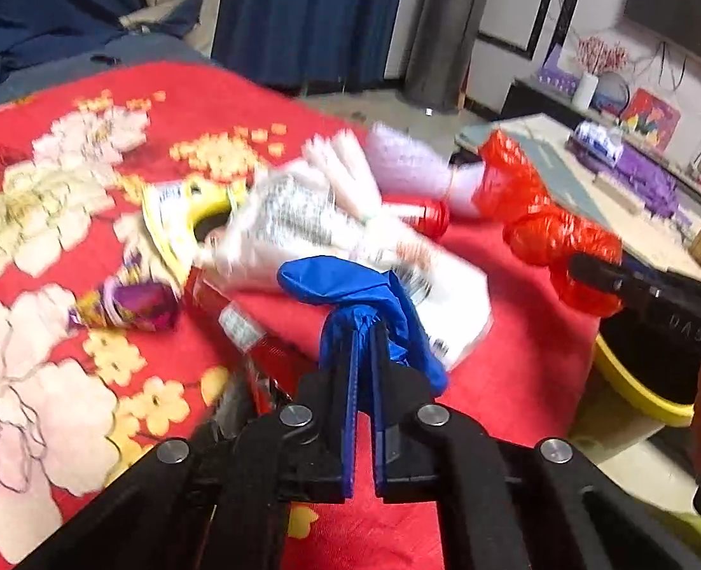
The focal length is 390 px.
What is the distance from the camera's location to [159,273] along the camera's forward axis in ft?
0.731

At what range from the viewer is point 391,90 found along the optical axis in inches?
94.98

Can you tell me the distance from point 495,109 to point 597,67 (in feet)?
2.715

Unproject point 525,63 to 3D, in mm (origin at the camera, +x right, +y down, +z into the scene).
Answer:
(1102, -1370, 1994)

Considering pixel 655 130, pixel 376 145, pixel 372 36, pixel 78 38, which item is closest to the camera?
pixel 376 145

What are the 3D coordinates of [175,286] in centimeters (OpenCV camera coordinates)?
(-10.5, 0.3, 22.0)

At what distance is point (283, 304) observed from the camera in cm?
22.4

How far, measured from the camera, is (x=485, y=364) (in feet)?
0.738

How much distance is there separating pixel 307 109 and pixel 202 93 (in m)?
0.144

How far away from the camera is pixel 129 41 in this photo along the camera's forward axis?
3.203ft

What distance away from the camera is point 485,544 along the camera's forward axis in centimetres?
4.7

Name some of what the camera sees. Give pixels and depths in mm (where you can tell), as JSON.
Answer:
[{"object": "crumpled blue plastic bag", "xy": [360, 288], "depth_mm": 130}, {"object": "red flowered blanket", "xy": [10, 352]}, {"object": "red snack packet", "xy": [239, 326], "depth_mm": 183}, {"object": "purple candy wrapper", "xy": [131, 307], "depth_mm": 175}]

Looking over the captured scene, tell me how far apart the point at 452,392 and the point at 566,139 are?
128.6 centimetres

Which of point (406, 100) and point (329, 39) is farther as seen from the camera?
point (406, 100)

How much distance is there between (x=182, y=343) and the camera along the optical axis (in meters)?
0.198

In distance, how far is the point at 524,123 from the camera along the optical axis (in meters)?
1.145

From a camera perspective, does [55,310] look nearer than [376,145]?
Yes

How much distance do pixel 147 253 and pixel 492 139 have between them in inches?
9.21
